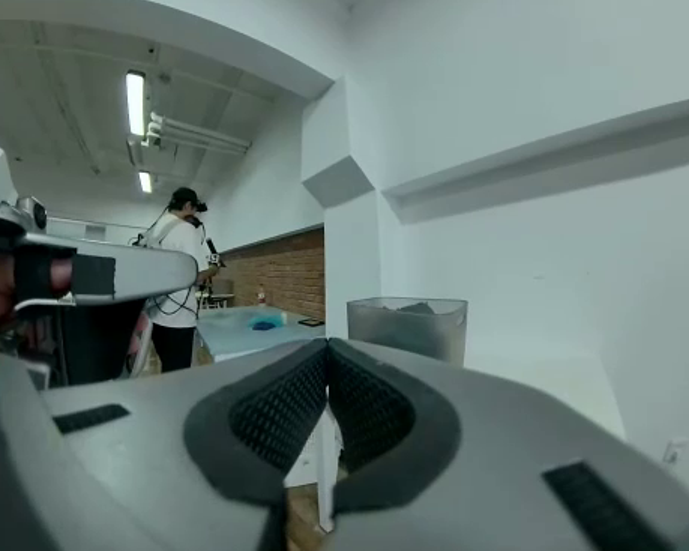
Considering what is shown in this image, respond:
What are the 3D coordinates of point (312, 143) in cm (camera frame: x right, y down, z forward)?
(-16.3, -69.8, 106.2)

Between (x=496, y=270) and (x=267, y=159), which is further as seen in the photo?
(x=267, y=159)

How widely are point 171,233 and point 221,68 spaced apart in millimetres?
1806

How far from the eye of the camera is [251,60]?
0.716 m

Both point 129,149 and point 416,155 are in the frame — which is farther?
point 129,149

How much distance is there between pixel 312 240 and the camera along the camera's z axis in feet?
5.352

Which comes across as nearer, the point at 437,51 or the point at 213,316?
the point at 437,51

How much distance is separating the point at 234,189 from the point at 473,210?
2.948 meters

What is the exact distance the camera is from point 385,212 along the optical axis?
0.989 metres

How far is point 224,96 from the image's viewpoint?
73.14 inches

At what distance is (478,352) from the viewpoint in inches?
33.07

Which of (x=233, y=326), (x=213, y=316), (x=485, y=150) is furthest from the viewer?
(x=213, y=316)

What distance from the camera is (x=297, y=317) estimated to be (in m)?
1.634

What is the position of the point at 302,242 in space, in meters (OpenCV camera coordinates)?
(-0.328, -0.254, 1.733)

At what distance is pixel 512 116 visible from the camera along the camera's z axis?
536 millimetres

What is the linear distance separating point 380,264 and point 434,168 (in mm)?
443

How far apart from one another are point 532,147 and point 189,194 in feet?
5.873

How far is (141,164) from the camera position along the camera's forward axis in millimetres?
2456

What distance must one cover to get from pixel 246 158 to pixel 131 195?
3510 mm

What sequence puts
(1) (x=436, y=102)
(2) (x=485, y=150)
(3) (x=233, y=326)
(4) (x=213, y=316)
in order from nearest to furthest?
1. (2) (x=485, y=150)
2. (1) (x=436, y=102)
3. (3) (x=233, y=326)
4. (4) (x=213, y=316)

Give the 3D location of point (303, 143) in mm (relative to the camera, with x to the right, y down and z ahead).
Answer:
(-226, -742, 1123)

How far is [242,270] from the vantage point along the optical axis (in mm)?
2731

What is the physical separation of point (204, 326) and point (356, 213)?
1.101 m
